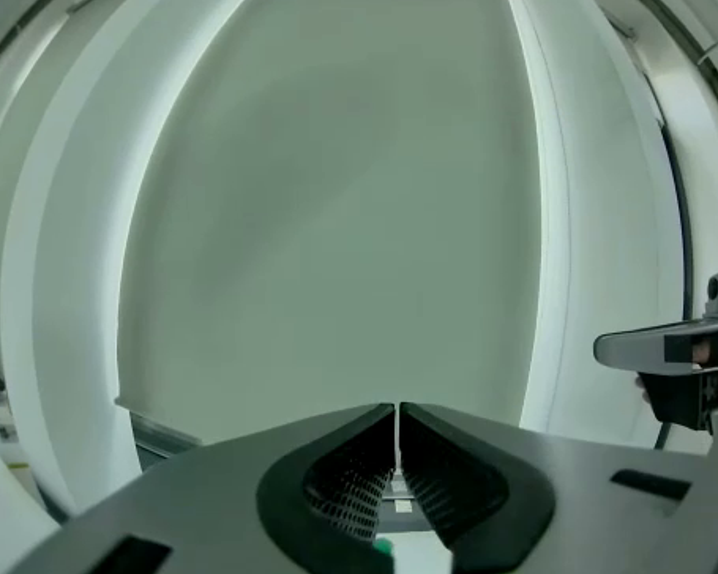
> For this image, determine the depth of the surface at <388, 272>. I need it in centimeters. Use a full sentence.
The camera sees the surface at <388, 272> at a depth of 37.4 cm.
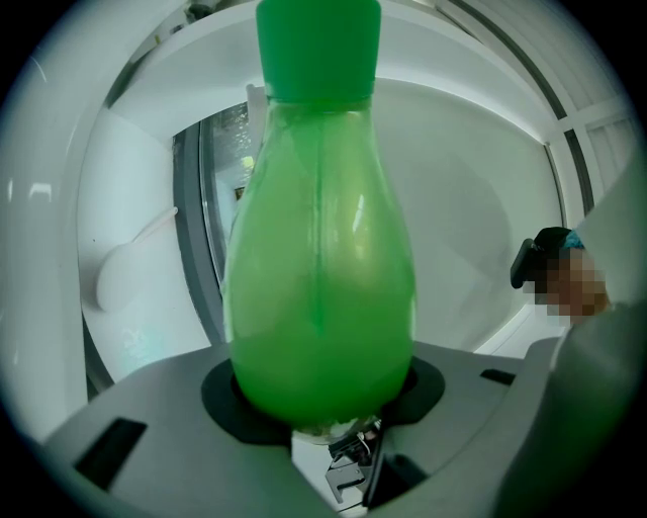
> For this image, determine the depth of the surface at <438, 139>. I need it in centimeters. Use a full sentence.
The camera sees the surface at <438, 139> at a depth of 25.7 cm.
